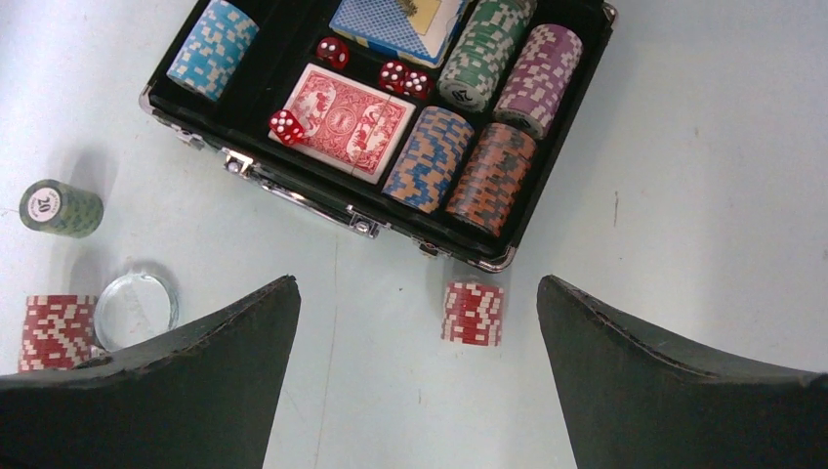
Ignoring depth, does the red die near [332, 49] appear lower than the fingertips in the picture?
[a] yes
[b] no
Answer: [b] no
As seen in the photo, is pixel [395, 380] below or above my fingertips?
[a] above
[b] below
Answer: [b] below
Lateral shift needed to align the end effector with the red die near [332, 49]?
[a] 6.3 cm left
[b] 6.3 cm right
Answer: [a] 6.3 cm left
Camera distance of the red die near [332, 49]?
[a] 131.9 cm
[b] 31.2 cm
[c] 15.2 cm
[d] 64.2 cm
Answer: [b] 31.2 cm
